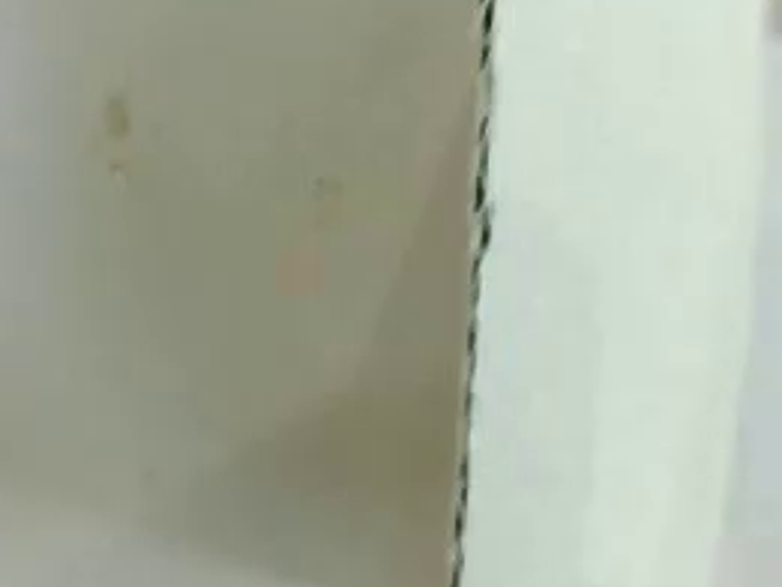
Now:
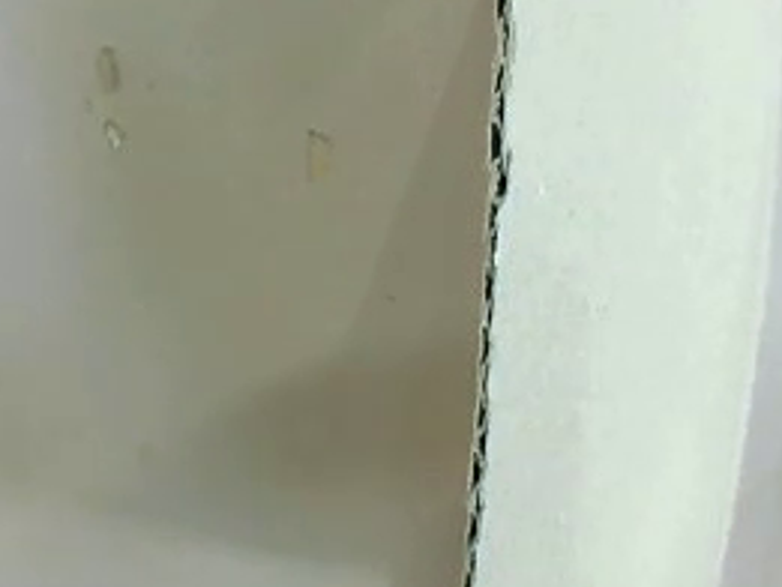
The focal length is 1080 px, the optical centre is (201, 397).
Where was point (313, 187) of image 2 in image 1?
[319, 233]
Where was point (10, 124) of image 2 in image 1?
[28, 169]
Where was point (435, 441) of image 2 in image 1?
[442, 481]
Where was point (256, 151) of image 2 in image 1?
[263, 198]
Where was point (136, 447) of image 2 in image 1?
[145, 477]
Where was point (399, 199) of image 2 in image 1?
[405, 245]
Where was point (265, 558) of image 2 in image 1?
out of view
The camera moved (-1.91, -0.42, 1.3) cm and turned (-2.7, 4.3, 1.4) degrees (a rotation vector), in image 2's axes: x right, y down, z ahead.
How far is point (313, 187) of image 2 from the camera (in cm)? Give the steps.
Match in image 1: (319, 233)
Lens distortion: small
Corrected for the turn = (319, 233) rotated by (2.7, -4.3, -1.4) degrees = (233, 180)
Parallax in x = 233 − 313 = -80 px
Pixels from centre = 233 − 201 = 32 px
Depth = (focal length × move right − pixels from centre × move ahead) ÷ parallax = (1080 × (-1.91) − 32 × 1.3) ÷ (-80) = (-2062.8 − 41.6) ÷ (-80) = -2104.4 ÷ (-80) = 26.3 cm
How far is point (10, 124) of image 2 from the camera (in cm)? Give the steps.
Match in image 1: (28, 169)
Lens distortion: too large to triangulate
Estimated depth ≈ 23.4 cm
